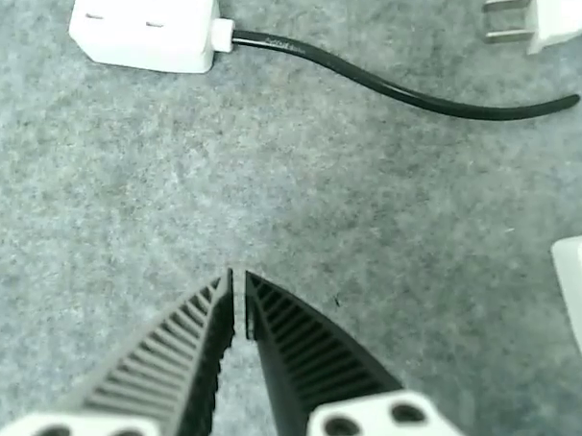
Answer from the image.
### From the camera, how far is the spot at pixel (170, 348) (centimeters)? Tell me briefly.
From the viewpoint of this photo, the spot at pixel (170, 348) is 9.1 cm away.

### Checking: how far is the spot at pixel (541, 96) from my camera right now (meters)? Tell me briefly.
In camera coordinates, the spot at pixel (541, 96) has a depth of 0.145 m.

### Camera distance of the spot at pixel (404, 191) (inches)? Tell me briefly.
Measured from the camera, the spot at pixel (404, 191) is 5.8 in away.

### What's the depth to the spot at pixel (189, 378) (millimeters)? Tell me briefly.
The depth of the spot at pixel (189, 378) is 83 mm.

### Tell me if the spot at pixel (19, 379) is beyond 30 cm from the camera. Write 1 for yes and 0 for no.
0

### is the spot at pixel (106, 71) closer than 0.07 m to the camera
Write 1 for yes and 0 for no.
0

